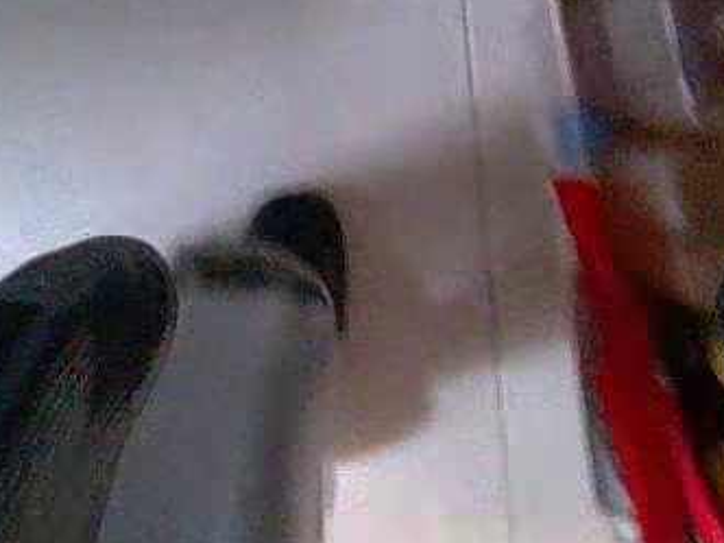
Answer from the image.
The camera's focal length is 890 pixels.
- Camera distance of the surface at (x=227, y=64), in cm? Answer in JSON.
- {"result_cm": 59.6}
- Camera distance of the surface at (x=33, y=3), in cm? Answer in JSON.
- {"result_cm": 58.6}
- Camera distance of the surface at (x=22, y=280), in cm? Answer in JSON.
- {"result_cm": 8.4}
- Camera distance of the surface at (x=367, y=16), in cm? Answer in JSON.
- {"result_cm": 58.8}
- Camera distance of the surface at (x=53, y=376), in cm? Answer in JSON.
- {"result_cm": 7.3}
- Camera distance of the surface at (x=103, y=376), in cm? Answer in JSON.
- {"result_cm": 8.6}
